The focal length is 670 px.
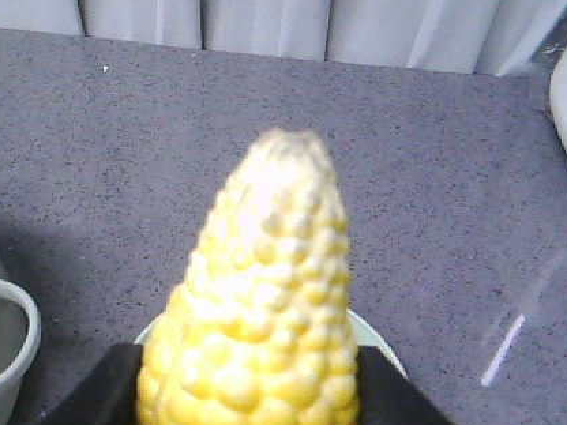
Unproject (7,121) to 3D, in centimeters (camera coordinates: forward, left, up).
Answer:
(60.7, 25.1, 8.3)

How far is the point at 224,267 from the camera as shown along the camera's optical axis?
102 mm

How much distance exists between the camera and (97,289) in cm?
50.3

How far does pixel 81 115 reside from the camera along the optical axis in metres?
0.62

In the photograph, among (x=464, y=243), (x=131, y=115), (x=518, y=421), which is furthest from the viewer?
(x=131, y=115)

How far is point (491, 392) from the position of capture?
48.0 cm

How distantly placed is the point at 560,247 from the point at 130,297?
1.148ft

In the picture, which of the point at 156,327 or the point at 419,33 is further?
the point at 419,33

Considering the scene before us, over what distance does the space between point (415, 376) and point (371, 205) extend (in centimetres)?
15.9

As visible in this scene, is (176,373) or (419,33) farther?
(419,33)

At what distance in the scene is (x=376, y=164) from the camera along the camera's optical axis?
0.61 meters

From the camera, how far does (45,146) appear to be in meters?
0.59

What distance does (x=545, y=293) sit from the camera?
1.766 feet

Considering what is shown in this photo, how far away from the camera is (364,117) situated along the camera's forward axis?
653 mm

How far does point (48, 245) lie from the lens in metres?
0.52

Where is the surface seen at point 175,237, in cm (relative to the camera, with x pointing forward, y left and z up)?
(54.1, 8.7, -2.0)

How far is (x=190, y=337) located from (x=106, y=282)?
1.393 ft

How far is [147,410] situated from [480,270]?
488 mm

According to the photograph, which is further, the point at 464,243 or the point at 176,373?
the point at 464,243

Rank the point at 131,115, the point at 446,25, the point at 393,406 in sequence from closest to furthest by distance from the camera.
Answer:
the point at 393,406 → the point at 131,115 → the point at 446,25

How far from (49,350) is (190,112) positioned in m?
0.27

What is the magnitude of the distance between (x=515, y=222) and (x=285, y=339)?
1.713 ft

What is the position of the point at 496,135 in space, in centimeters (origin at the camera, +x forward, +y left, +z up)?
(65.0, -20.0, 7.2)
